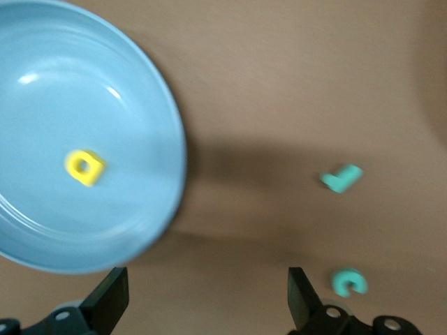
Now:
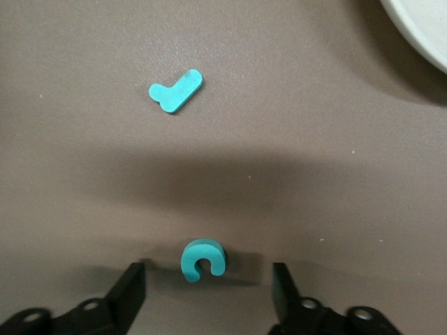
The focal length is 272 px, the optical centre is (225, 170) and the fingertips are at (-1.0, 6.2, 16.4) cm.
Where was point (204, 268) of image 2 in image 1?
[351, 287]
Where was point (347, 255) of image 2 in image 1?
out of view
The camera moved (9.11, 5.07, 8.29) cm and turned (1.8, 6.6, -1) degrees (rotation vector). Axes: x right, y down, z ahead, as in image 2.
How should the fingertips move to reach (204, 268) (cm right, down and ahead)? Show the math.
Same point in image 1: (351, 287)
Lens distortion: small
Corrected for the turn = (351, 287) rotated by (-1.8, -6.6, 1) degrees = (314, 294)
Parallax in x = 314 − 204 = 110 px
Pixels from centre = 314 − 225 = 89 px
Depth = (focal length × move right − pixels from centre × move ahead) ÷ parallax = (272 × 9.11 − 89 × 8.29) ÷ 110 = (2477.92 − 737.81) ÷ 110 = 1740.11 ÷ 110 = 15.8 cm
Right of the camera = (x − centre x) × depth ÷ focal length = (204 − 225) × 15.8 ÷ 272 = -1.2 cm
Down from the camera = (y − centre y) × depth ÷ focal length = (268 − 170) × 15.8 ÷ 272 = 5.7 cm
From the fingertips = (right, down, depth) − fingertips = (-1.2, 5.7, 15.8) − (-1.0, 6.2, 16.4) = (-0.2, -0.5, -0.6) cm
Would closing now pinch that exact spot? yes
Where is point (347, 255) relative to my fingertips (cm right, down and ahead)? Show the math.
Same point in image 1: out of view, so can't triangulate
Depth ≈ 16.0 cm
Right of the camera = (x − centre x) × depth ÷ focal length = (347 − 225) × 16.0 ÷ 272 = 7.2 cm
Down from the camera = (y − centre y) × depth ÷ focal length = (255 − 170) × 16.0 ÷ 272 = 5.0 cm
From the fingertips = (right, down, depth) − fingertips = (7.2, 5.0, 16.0) − (-1.0, 6.2, 16.4) = (8.2, -1.2, -0.4) cm
Would closing now pinch that exact spot? no
